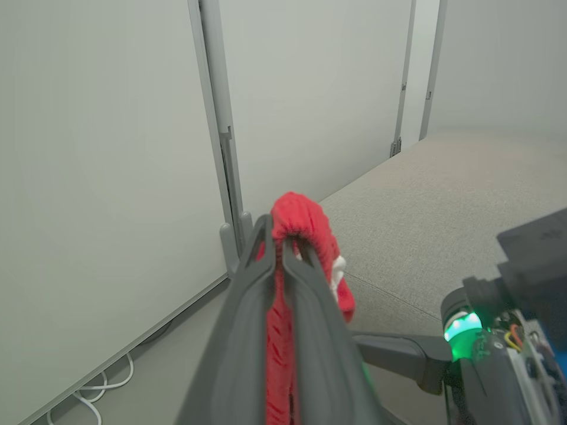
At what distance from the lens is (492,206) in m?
0.555

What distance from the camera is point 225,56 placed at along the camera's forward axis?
0.654m

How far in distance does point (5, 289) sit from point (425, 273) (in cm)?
67.8

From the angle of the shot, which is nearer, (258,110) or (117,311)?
(117,311)

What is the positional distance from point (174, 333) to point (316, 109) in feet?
2.663

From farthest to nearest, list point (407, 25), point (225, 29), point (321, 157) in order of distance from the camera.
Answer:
1. point (407, 25)
2. point (321, 157)
3. point (225, 29)

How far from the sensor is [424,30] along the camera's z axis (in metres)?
1.215

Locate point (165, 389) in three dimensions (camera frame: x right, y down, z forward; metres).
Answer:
(-0.271, 0.408, 0.667)

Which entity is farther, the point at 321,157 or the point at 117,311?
the point at 321,157

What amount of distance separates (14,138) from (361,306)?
1.941ft

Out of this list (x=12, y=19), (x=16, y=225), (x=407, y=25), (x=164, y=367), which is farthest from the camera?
(x=407, y=25)

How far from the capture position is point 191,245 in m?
0.745

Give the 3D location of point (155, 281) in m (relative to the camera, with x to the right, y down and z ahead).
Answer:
(-0.305, 0.166, 0.695)

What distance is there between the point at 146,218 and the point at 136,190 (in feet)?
0.229

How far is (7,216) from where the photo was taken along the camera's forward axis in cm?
44.5

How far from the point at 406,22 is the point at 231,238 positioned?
3.966ft

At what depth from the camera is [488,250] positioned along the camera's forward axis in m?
0.450

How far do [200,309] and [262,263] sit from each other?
87.3cm

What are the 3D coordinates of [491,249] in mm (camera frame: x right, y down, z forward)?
(331, 60, 452)

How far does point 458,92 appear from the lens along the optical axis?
1235 millimetres

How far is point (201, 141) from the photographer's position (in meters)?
0.681

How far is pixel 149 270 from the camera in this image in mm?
673

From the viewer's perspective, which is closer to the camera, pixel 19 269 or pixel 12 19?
pixel 12 19
